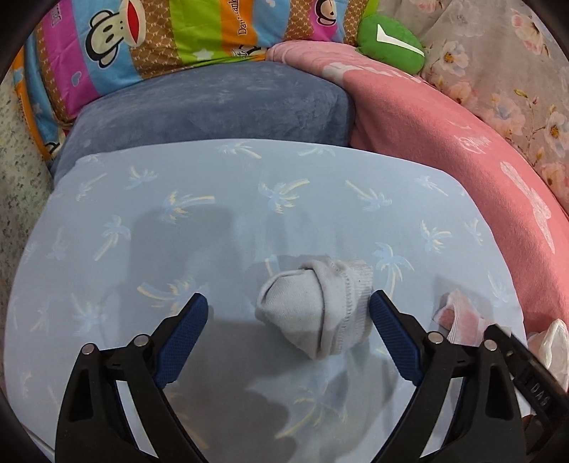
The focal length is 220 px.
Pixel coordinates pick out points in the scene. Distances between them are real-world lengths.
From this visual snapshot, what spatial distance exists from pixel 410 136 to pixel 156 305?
1.616 ft

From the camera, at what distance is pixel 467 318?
12.4cm

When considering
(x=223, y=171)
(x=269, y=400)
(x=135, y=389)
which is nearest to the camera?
(x=135, y=389)

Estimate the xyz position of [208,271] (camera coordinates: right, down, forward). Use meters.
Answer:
(-0.058, 0.028, 0.147)

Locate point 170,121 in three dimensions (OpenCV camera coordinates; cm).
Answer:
(-20.4, -19.1, 30.0)

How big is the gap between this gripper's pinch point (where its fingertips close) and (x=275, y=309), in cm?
2.7

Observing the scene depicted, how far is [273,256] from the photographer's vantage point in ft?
0.526

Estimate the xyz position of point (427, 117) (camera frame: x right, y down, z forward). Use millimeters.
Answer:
(279, -231, 330)

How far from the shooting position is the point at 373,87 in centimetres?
40.4

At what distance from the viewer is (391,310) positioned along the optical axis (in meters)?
0.089

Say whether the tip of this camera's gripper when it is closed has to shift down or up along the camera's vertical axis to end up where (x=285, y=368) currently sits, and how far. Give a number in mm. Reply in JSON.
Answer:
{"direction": "down", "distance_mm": 49}

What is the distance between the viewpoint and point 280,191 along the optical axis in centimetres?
20.0

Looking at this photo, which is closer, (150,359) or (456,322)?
(150,359)

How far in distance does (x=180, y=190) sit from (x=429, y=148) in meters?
0.430

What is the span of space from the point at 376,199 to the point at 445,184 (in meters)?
0.159

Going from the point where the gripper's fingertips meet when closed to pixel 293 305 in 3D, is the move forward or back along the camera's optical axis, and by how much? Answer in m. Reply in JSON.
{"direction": "back", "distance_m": 0.028}

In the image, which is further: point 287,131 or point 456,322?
point 287,131

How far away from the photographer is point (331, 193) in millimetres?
206

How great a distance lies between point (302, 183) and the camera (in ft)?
0.687

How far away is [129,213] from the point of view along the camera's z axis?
170 millimetres

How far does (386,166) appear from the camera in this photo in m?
0.254

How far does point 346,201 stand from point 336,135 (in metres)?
0.418

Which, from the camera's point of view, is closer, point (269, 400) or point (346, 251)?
point (269, 400)

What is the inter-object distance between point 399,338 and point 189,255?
146 mm

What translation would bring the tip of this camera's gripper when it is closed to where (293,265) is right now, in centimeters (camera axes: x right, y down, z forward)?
(0.3, -1.1, 2.8)

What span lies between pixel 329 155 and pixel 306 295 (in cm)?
19.2

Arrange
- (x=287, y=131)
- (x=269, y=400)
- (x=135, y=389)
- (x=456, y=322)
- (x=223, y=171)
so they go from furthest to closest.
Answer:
(x=287, y=131) > (x=223, y=171) > (x=456, y=322) > (x=269, y=400) > (x=135, y=389)
